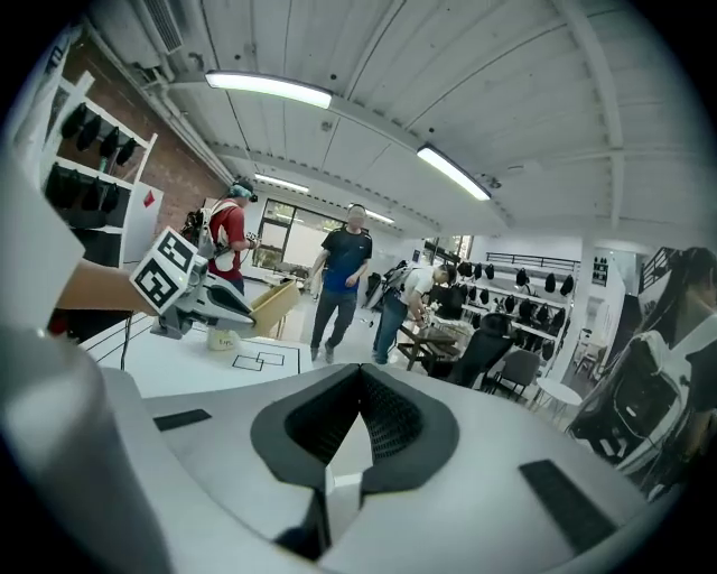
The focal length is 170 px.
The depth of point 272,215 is 4.88 m.
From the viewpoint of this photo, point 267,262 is 5.13 m away.
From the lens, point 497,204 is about 2.34 m away.
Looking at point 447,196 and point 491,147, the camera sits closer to point 491,147.
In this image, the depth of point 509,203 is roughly 2.14 m.
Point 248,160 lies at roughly 2.69 m from the camera.
